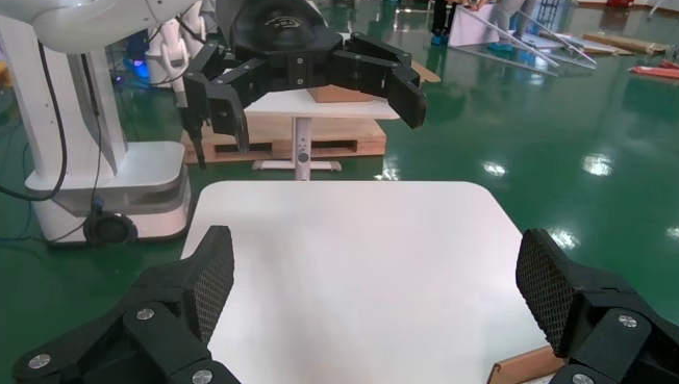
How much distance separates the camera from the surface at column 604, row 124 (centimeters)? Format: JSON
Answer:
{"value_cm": 297.2}
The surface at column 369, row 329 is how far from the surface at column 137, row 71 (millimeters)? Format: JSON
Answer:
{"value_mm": 3523}
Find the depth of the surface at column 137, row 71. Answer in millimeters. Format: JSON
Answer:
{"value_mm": 3552}
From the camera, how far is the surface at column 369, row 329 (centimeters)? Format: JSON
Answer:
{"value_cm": 60.5}
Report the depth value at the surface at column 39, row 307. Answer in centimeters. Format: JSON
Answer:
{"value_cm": 152.7}
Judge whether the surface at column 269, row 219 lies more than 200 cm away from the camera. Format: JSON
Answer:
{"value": false}
